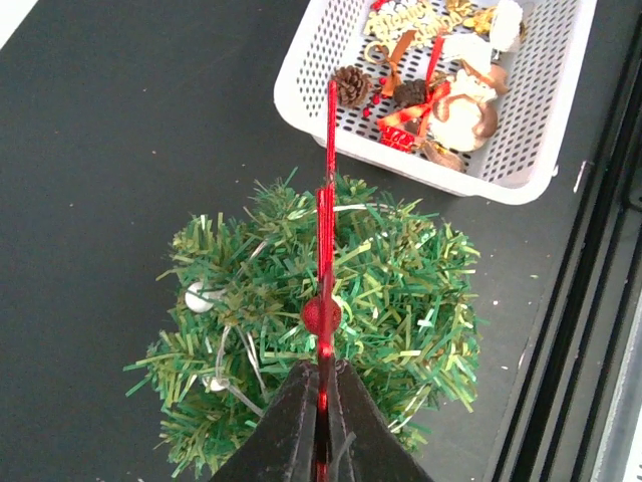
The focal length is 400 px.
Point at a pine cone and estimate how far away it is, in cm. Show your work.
Pixel: (353, 82)
Edge pixels: (348, 66), (357, 105)
Size in pixels = √((357 - 348)² + (105 - 66)²) = 40 px
Real size ≈ 4.5 cm
Distance from the camera = focal length · real size / size in pixels = 400 · 4.5 / 40 = 45.0 cm
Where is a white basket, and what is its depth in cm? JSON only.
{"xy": [512, 170], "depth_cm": 39.8}
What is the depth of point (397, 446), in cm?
5.6
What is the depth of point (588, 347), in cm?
42.6
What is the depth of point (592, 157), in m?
0.479
